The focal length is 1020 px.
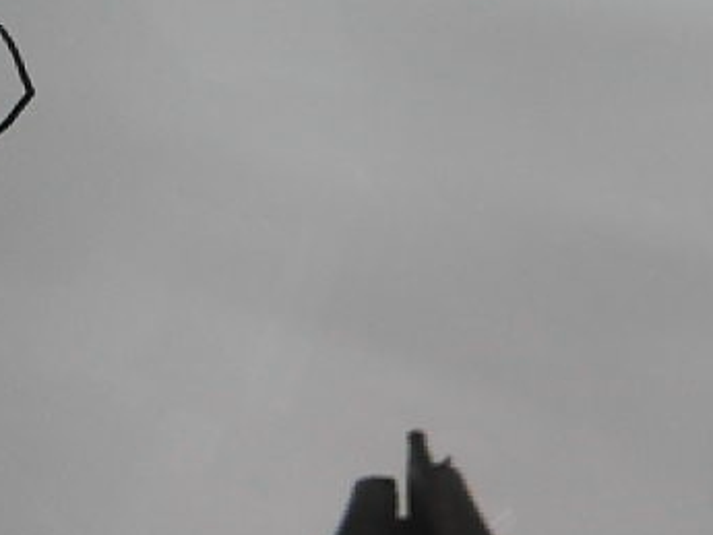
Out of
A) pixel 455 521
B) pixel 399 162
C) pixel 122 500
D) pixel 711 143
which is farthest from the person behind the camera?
pixel 122 500

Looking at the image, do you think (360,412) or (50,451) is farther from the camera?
(50,451)

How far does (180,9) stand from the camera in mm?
337

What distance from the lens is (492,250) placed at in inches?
12.70

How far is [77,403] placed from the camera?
39.1 cm

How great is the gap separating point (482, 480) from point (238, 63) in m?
0.161

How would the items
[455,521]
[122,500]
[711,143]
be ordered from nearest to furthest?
[455,521] → [711,143] → [122,500]

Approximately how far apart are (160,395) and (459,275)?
0.125 metres

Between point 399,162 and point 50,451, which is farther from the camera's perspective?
point 50,451

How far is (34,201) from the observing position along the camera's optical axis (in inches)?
14.73

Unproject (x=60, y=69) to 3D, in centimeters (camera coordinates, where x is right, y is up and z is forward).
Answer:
(-10.2, 6.8, 35.7)

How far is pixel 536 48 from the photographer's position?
304 mm

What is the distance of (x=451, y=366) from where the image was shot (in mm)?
337

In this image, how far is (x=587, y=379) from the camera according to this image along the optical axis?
323mm

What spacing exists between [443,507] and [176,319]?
10.83 inches

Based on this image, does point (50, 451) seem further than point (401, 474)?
Yes

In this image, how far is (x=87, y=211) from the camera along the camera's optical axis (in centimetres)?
36.7

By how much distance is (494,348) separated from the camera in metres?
0.330

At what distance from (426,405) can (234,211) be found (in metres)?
0.093

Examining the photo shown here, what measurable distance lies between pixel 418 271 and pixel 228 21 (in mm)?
102

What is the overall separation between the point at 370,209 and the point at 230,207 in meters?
0.050

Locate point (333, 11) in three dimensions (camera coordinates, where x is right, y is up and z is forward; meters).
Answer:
(-0.007, 0.080, 0.321)

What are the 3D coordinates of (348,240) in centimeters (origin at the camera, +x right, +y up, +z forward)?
(-0.3, 0.9, 33.8)
